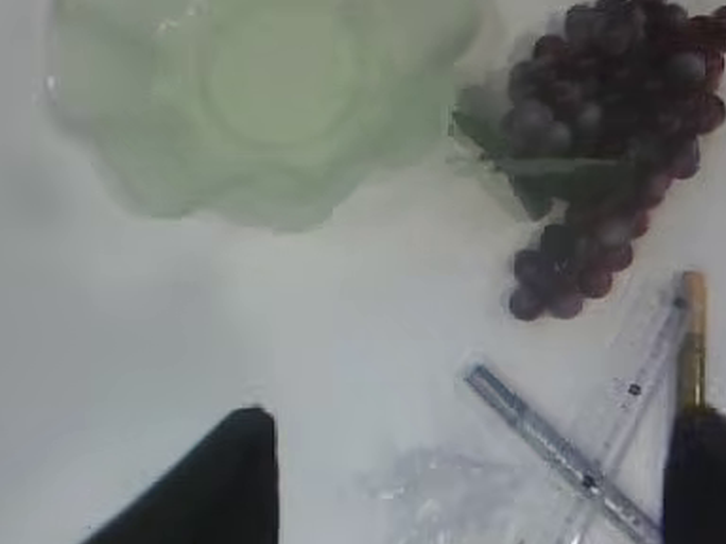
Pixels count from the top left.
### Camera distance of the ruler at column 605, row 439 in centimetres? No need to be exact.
about 46 cm

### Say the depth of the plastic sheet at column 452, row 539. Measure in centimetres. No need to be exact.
about 46 cm

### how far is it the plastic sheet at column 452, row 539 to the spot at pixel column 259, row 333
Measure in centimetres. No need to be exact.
about 14 cm

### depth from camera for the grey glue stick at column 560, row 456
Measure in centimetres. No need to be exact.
about 46 cm

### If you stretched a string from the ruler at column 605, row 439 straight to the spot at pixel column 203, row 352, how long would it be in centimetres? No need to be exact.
about 21 cm

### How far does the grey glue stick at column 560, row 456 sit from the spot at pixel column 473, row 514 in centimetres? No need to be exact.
about 5 cm

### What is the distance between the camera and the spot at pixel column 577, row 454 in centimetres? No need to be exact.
about 45 cm

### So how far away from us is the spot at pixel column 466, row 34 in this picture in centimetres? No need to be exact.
about 47 cm

